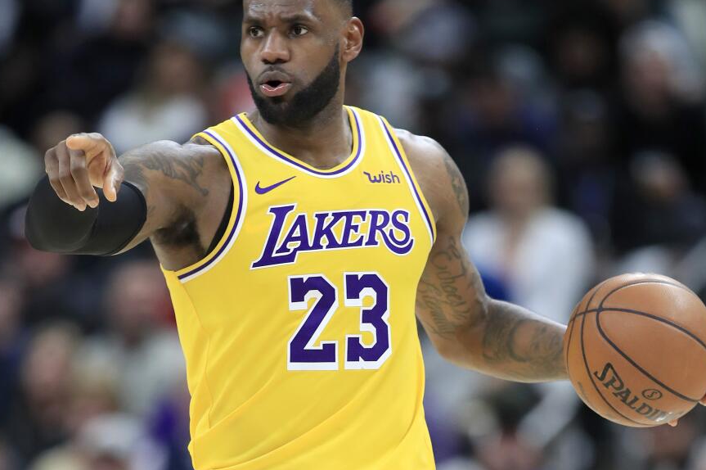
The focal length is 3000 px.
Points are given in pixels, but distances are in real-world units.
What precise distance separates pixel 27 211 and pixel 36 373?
12.1m

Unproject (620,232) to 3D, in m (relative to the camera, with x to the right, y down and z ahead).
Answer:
(1.80, -0.02, 20.20)

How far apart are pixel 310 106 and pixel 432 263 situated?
1018mm

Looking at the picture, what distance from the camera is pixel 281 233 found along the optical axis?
9.09 meters

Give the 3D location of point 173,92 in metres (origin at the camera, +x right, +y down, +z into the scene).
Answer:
(-1.35, -1.07, 22.67)

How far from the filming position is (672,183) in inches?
776

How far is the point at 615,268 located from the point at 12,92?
275 inches

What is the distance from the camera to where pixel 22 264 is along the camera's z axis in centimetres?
2172

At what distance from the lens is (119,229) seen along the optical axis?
8.23 metres

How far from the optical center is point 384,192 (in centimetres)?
961

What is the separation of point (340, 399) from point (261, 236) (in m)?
0.58

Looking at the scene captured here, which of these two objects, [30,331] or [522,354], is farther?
[30,331]

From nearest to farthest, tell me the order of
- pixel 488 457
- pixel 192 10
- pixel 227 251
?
pixel 227 251
pixel 488 457
pixel 192 10

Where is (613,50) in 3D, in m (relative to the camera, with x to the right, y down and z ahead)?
(1.92, -1.36, 22.04)

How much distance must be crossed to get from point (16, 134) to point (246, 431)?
15.9m

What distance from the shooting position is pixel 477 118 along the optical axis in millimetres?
21441

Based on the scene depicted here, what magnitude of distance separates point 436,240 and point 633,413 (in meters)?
1.05

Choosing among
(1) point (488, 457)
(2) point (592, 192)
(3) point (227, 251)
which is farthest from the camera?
(2) point (592, 192)

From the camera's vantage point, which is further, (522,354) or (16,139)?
(16,139)

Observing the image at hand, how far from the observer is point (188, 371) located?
9646mm

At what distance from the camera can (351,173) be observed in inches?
377

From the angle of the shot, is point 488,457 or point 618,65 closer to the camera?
point 488,457

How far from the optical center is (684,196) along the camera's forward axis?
782 inches
